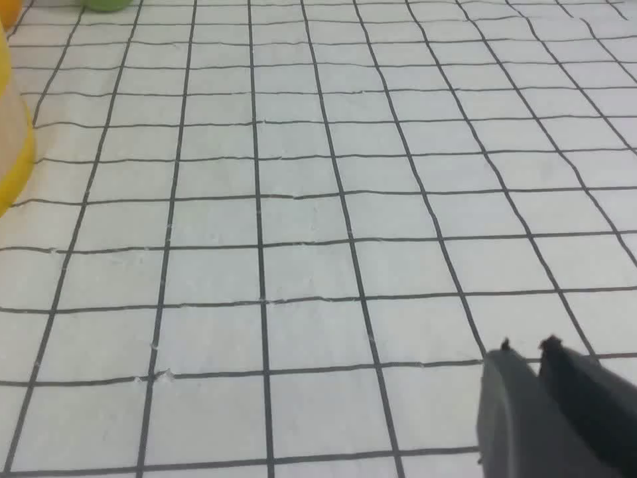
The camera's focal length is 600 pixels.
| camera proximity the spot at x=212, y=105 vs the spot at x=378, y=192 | spot at x=378, y=192 |
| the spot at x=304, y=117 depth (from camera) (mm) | 413 |
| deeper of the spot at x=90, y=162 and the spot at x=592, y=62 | spot at x=592, y=62 |
